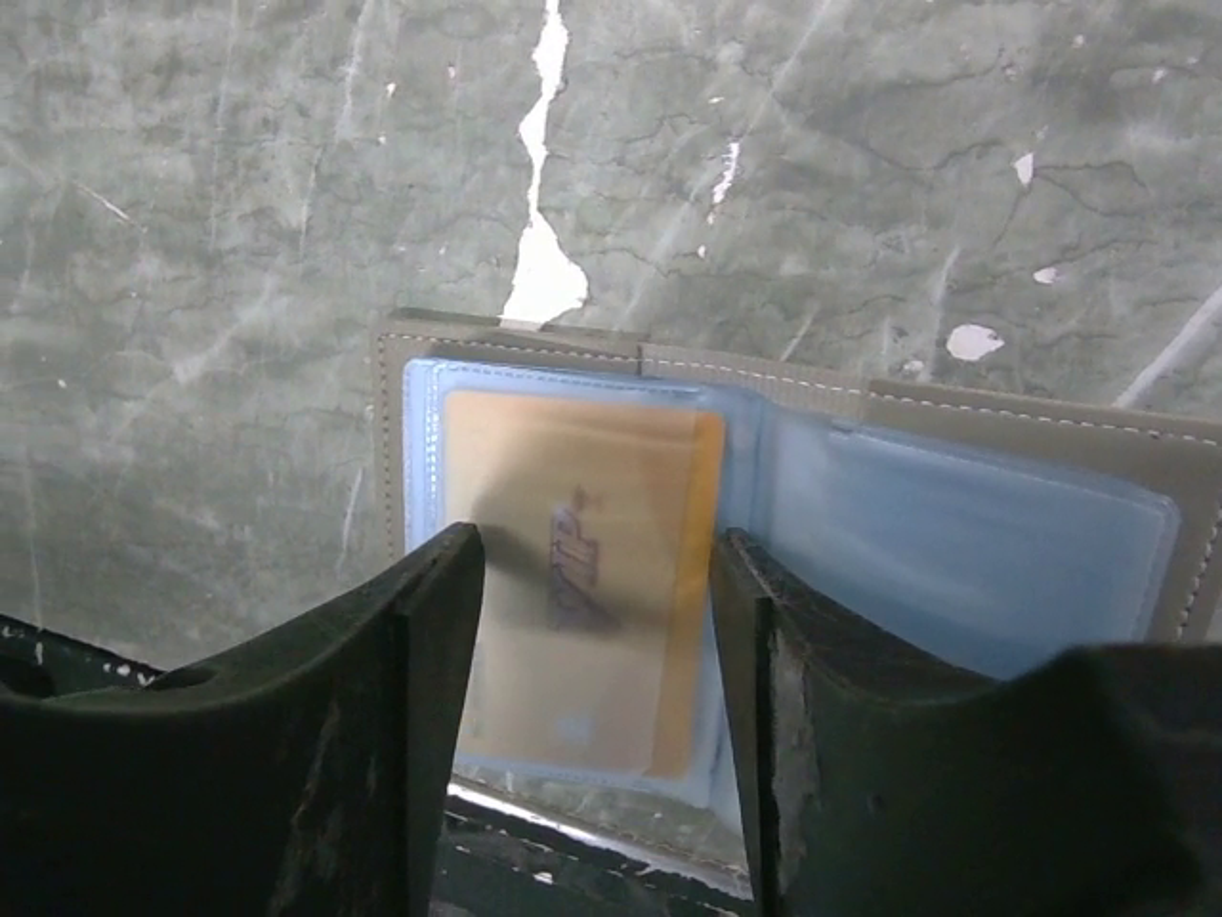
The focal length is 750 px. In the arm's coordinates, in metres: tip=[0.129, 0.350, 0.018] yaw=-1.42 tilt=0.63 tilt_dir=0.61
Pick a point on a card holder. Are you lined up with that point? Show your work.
Card holder: pixel (990, 558)
Spot straight below the gripper: (609, 538)
Offset right in the picture ≈ 0.069 m
Offset up in the picture ≈ 0.006 m, after correcting for the viewing angle (in raw pixels, the point is below the landing spot)
Picture right, in the arm's axes = (cos(yaw), sin(yaw)) = (cos(-1.42), sin(-1.42)) = (0.150, -0.989)
Picture up, in the arm's axes = (-sin(yaw), cos(yaw)) = (0.989, 0.150)
Move = offset right × picture right + offset up × picture up = 0.069 × (0.150, -0.989) + 0.006 × (0.989, 0.150) = (0.016, -0.067) m
New position = tip + move = (0.129, 0.350) + (0.016, -0.067) = (0.145, 0.283) m
Length of the move = √(0.016² + (-0.067)²) = 0.069 m
Lined up (within 0.02 m)? 0.069 ≥ 0.02, so no
